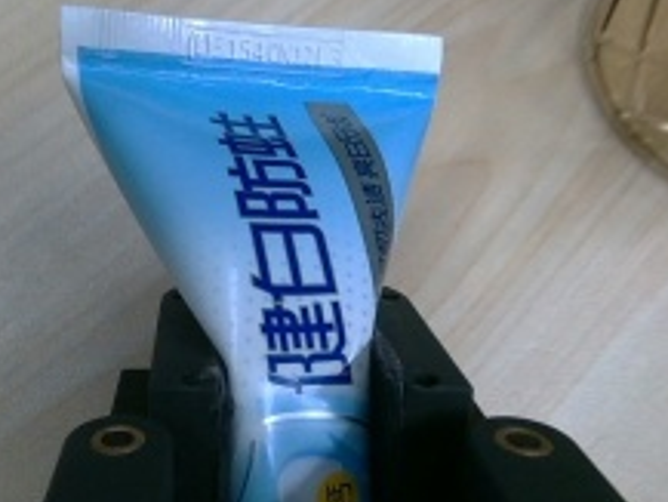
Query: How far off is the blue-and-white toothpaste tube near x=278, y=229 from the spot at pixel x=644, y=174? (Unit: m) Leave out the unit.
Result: 0.124
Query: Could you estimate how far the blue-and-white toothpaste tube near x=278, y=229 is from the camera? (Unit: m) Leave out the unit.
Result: 0.083
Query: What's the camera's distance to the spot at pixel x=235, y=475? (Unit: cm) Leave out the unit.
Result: 7.8
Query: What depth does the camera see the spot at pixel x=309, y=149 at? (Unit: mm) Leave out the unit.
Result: 88
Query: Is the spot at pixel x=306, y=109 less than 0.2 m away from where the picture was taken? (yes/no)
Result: yes
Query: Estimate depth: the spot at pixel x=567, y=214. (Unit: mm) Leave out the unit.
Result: 167
